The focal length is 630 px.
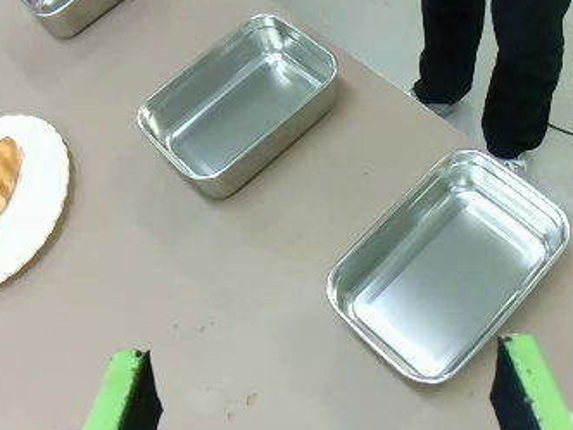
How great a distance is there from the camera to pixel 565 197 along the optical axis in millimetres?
1447

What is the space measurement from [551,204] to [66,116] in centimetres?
53.3

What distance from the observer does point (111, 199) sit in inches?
24.85

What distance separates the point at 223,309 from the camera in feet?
1.809

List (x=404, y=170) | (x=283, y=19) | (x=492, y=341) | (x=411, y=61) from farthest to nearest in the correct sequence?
(x=411, y=61) > (x=283, y=19) > (x=404, y=170) > (x=492, y=341)

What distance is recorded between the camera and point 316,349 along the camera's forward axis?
51.9 cm

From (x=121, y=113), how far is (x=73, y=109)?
0.068 metres

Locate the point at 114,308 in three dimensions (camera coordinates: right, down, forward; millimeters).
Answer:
(-163, 89, 573)

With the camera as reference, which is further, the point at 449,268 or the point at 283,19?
the point at 283,19

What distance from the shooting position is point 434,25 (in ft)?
4.409

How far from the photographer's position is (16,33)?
2.591ft

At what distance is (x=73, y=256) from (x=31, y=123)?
0.609 ft

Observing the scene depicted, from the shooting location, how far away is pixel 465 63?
4.745 feet

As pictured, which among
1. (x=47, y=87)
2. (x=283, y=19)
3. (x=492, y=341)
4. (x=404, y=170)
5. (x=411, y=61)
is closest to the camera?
(x=492, y=341)

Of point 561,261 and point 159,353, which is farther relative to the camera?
point 159,353

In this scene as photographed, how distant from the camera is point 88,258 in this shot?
0.604 metres

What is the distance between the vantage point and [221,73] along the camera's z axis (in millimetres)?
643

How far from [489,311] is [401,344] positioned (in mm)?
79

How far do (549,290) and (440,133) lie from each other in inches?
7.26

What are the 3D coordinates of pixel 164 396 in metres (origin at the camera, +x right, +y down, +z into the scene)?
(-0.106, 0.159, 0.525)

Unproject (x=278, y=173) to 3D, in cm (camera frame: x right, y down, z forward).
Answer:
(-0.8, -4.0, 60.4)

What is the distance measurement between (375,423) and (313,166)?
0.250 m
